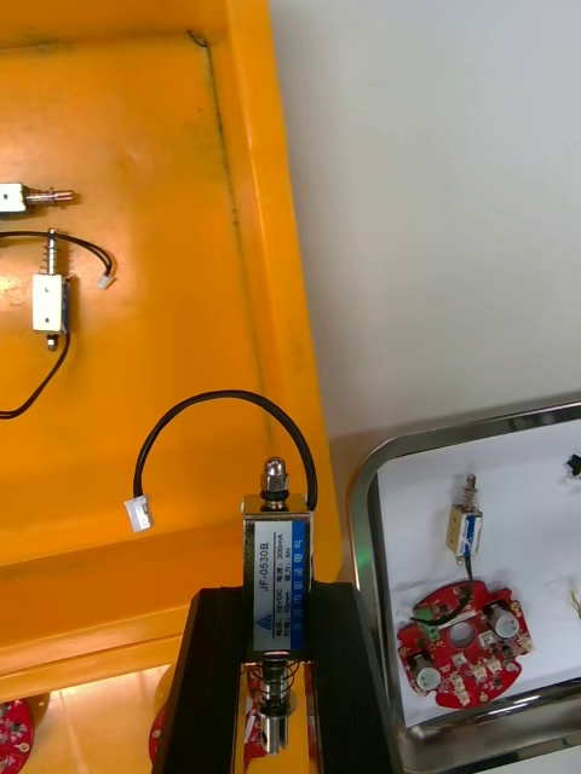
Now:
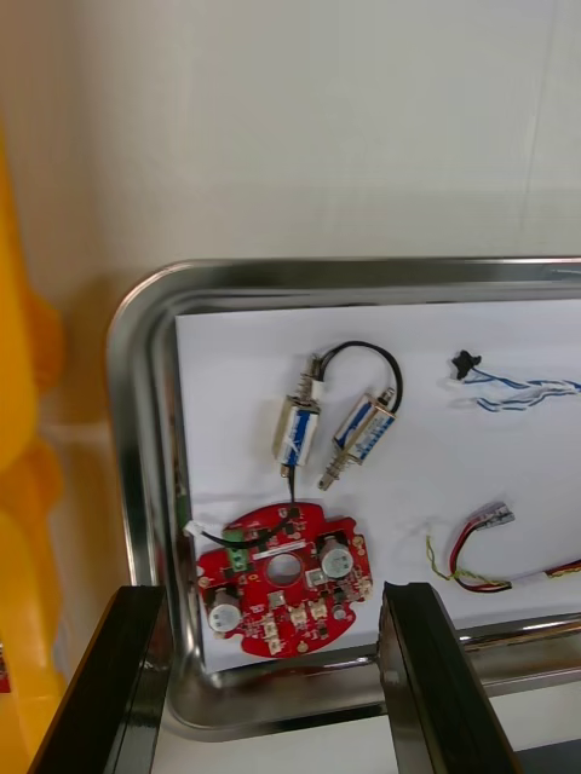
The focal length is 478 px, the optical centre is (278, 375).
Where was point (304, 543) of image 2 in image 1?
[474, 612]
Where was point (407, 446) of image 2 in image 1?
[541, 529]
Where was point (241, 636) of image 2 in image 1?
[435, 693]
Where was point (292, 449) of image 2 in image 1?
[466, 544]
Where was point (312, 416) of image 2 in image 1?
[477, 519]
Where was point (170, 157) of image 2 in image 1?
[366, 363]
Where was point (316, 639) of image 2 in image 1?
[493, 689]
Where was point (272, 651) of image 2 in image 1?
[463, 702]
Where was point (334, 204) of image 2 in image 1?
[473, 372]
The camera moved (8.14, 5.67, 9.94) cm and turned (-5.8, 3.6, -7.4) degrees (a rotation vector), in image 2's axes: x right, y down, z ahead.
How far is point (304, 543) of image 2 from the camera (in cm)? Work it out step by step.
In image 1: (474, 612)
Lens distortion: small
With the camera's turn undone = (474, 612) rotated by (5.8, -3.6, 7.4) degrees = (405, 570)
Shift in x = 405 − 304 = 101 px
Pixels from centre = 405 − 278 = 127 px
Depth = (focal length × move right − pixels from centre × move ahead) ÷ shift = (478 × 8.14 − 127 × 9.94) ÷ 101 = (3890.92 − 1262.38) ÷ 101 = 2628.54 ÷ 101 = 26.0 cm
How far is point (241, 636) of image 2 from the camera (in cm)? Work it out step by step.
In image 1: (435, 693)
Lens distortion: small
With the camera's turn undone = (435, 693) rotated by (5.8, -3.6, 7.4) degrees = (358, 637)
Shift in x = 358 − 241 = 117 px
Pixels from centre = 358 − 278 = 80 px
Depth = (focal length × move right − pixels from centre × move ahead) ÷ shift = (478 × 8.14 − 80 × 9.94) ÷ 117 = (3890.92 − 795.2) ÷ 117 = 3095.72 ÷ 117 = 26.5 cm
